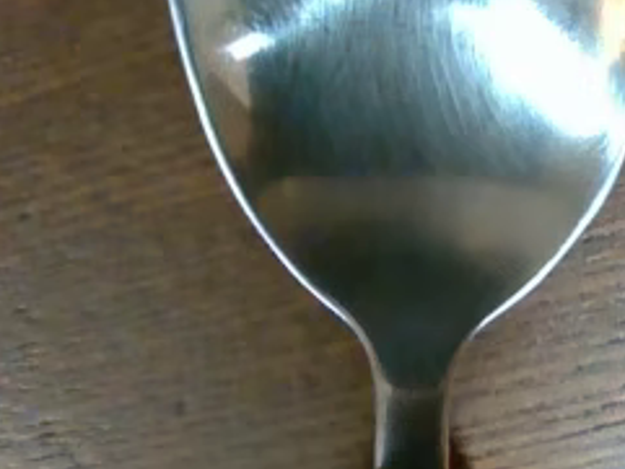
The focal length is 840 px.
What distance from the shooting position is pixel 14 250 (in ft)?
0.31

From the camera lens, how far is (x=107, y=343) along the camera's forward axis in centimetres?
9.6

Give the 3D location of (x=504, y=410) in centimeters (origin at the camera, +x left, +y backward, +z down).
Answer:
(-2.1, -9.0, 1.9)

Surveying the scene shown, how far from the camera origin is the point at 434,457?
0.299 ft

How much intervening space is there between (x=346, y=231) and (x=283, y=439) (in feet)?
0.09

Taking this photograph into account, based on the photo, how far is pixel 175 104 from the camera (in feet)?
0.28

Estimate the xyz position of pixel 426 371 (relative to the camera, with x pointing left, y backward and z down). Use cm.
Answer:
(-1.2, -8.8, 1.4)

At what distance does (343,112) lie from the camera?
0.08 m

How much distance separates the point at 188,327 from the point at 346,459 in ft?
0.08

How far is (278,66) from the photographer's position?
0.08m

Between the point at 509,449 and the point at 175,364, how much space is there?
3.8 cm

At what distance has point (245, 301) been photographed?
0.301 feet

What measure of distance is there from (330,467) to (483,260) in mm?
31

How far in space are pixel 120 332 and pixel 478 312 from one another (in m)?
0.04

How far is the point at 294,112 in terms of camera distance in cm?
8.1

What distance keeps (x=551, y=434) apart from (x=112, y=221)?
0.05m

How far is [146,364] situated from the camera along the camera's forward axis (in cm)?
9.6

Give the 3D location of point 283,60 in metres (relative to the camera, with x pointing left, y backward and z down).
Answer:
(0.002, -0.080, -0.016)
